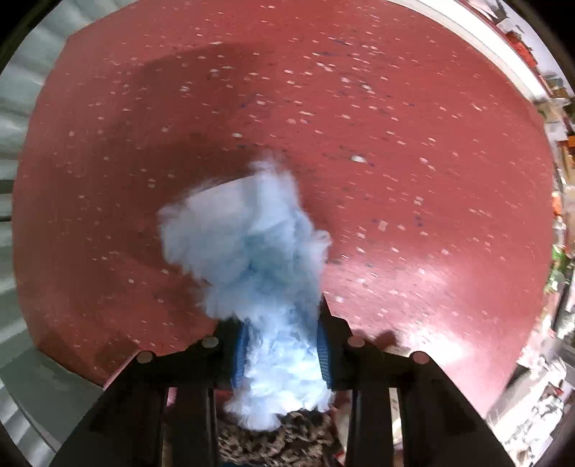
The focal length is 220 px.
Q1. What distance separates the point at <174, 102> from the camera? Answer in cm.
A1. ~10.1 cm

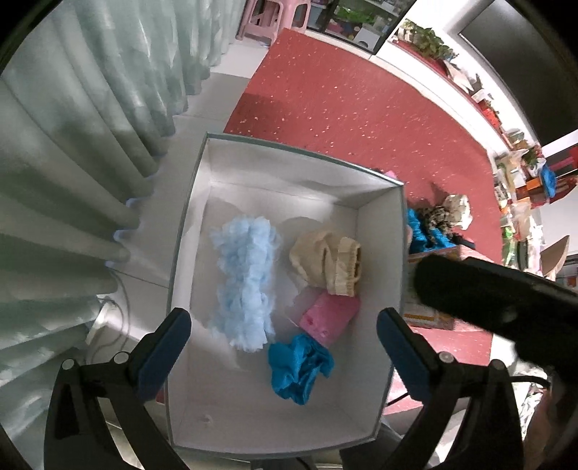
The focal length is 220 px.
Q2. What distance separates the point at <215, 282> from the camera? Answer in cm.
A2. ~23.8 cm

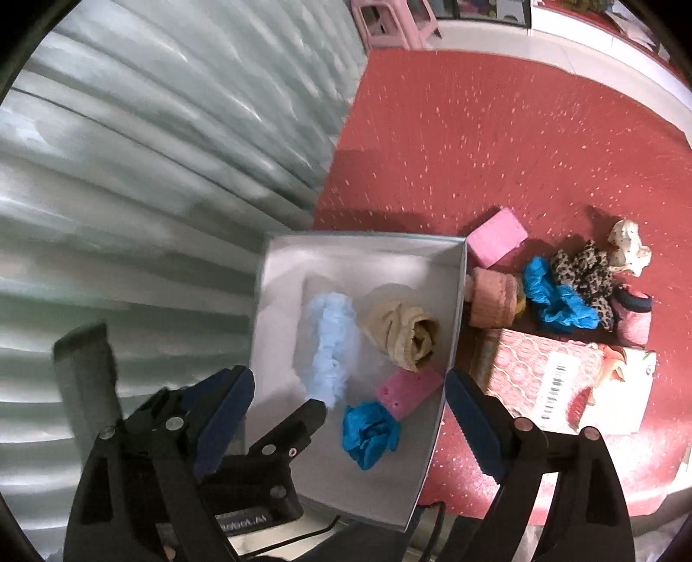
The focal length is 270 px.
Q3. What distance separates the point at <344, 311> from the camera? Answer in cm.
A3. ~31.7 cm

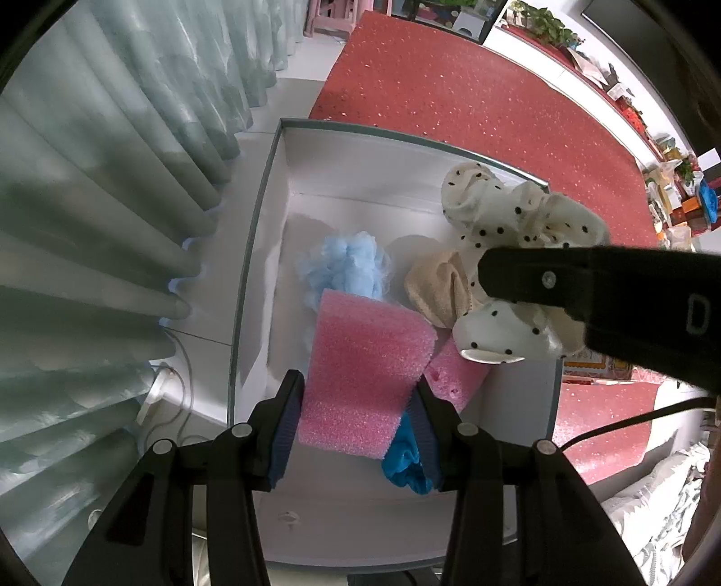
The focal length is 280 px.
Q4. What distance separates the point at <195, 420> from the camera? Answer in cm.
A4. ~68.1 cm

